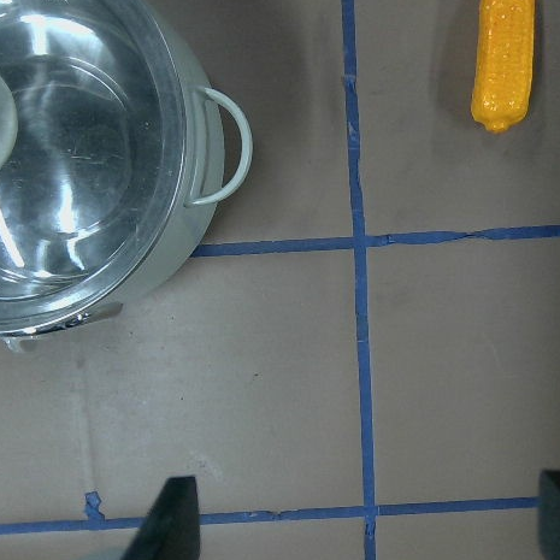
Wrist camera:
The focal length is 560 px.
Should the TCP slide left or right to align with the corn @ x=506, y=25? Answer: Right.
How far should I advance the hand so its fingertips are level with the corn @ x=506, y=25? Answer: 269 millimetres.
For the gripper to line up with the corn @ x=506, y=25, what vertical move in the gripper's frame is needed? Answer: 225 millimetres up.
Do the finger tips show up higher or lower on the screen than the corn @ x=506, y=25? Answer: Lower.
